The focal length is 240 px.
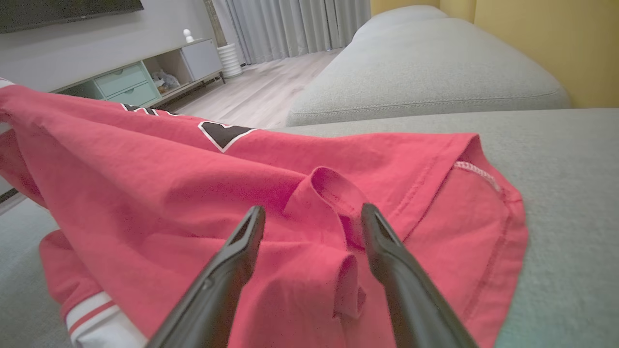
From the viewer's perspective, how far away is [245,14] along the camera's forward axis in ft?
10.476

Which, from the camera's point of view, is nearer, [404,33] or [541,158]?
[541,158]

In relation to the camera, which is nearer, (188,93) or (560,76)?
(560,76)

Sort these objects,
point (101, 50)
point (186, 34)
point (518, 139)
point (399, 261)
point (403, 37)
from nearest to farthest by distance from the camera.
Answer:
point (399, 261), point (518, 139), point (403, 37), point (101, 50), point (186, 34)

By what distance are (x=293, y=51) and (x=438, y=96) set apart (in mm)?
3436

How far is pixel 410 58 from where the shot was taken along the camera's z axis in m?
0.556

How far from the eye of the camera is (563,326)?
9.6 centimetres

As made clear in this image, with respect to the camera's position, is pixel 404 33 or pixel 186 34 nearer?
pixel 404 33

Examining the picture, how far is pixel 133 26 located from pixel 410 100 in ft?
9.216

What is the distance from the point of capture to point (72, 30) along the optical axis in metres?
1.681

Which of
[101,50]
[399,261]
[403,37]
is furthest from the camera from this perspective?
[101,50]

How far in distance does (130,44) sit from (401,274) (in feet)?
9.698

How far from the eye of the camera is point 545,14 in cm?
48.9

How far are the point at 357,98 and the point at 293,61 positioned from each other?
293.6cm

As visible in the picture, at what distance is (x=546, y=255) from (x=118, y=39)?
2943mm

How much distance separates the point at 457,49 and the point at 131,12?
2.816 m

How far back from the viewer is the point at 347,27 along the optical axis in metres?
2.962

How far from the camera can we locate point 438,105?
0.426 metres

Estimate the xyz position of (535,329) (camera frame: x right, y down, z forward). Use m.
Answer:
(0.097, 0.059, 0.098)

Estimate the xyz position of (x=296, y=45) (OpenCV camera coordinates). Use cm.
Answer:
(-19.2, -203.8, 325.0)

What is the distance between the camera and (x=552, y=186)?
16.0cm

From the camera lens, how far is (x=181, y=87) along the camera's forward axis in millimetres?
2284

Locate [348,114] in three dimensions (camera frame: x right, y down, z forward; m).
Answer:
(0.079, -0.160, 0.485)
